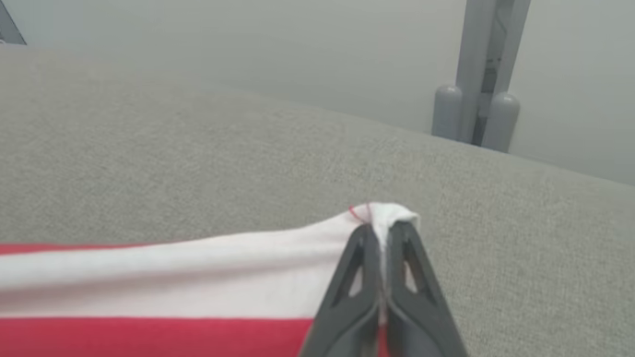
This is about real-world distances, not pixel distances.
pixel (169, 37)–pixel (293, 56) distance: 10.0 inches
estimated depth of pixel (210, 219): 11.7 inches
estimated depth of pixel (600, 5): 18.7 inches
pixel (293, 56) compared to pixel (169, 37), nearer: pixel (293, 56)
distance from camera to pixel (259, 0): 27.4 inches
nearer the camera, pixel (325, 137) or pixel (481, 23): pixel (325, 137)
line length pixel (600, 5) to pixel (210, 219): 18.7 inches
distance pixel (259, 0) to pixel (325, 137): 16.3 inches
